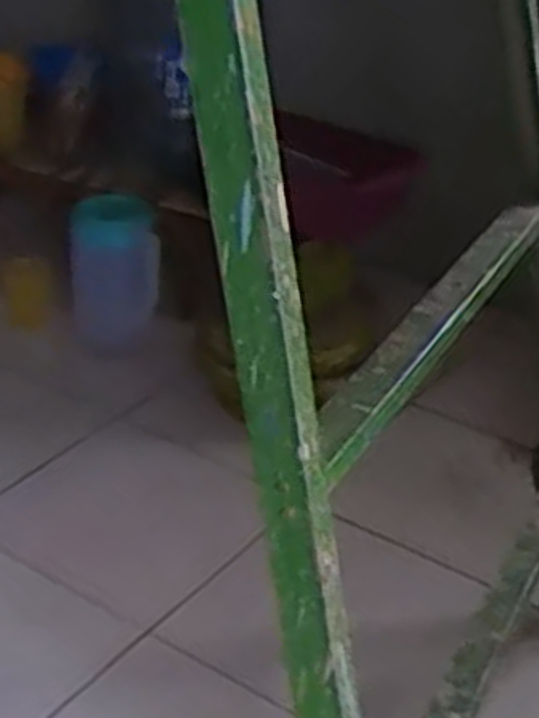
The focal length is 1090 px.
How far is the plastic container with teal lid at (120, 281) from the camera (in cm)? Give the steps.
Endpoints: (112, 193), (112, 349)
Actual size ≈ 23.0 cm
Size in the image = 349 − 193 = 156 px
Distance from the camera = focal length × actual size ÷ size in the image = 1090 × 23.0 ÷ 156 = 160.7 cm
